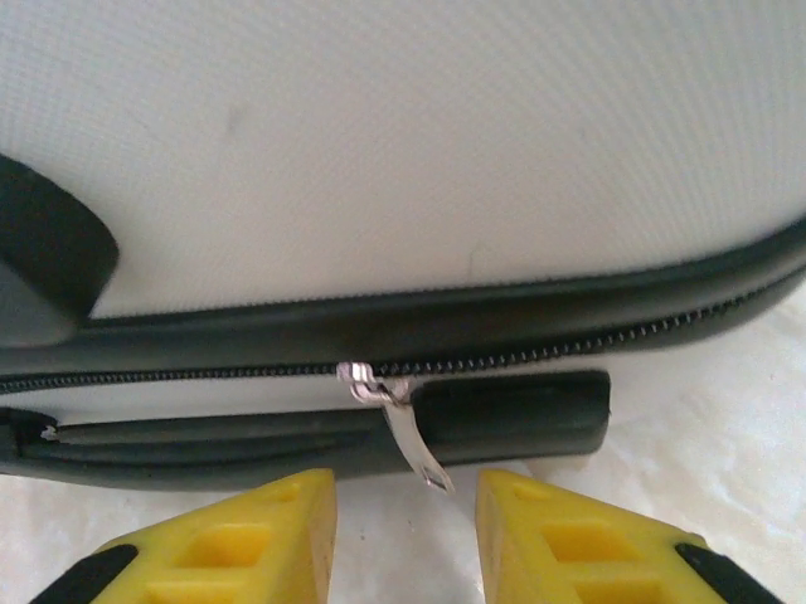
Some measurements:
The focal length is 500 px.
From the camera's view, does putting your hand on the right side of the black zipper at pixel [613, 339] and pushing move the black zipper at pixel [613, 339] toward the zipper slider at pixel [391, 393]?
yes
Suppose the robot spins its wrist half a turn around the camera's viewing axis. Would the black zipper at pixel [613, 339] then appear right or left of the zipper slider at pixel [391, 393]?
left
